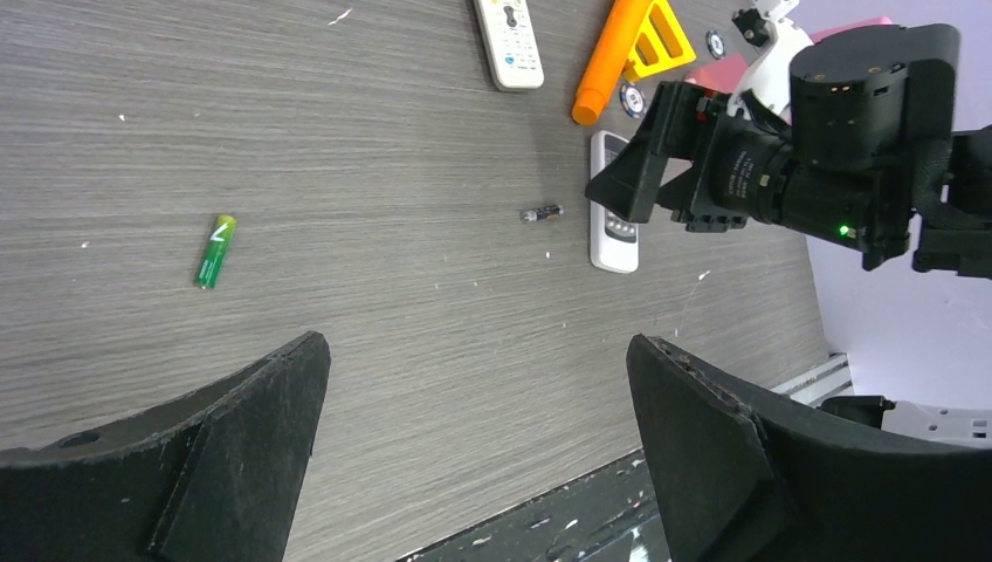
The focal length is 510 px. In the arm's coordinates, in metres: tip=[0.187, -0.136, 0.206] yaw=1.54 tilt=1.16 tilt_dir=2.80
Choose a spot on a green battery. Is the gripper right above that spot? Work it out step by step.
Green battery: at (214, 249)
Spot straight below the gripper: (302, 362)
Error right in the image ≈ -0.055 m
Error up in the image ≈ 0.061 m
Image right, in the arm's axes = (cos(yaw), sin(yaw)) = (cos(1.54), sin(1.54)) = (0.031, 1.000)
Image up, in the arm's axes = (-sin(yaw), cos(yaw)) = (-1.000, 0.031)
Move = error right × image right + error up × image up = -0.055 × (0.031, 1.000) + 0.061 × (-1.000, 0.031) = (-0.063, -0.053) m
New position = tip + move = (0.187, -0.136) + (-0.063, -0.053) = (0.124, -0.189) m
Length of the move = √((-0.063)² + (-0.053)²) = 0.082 m
Lined up (within 0.02 m)? 0.082 ≥ 0.02, so no
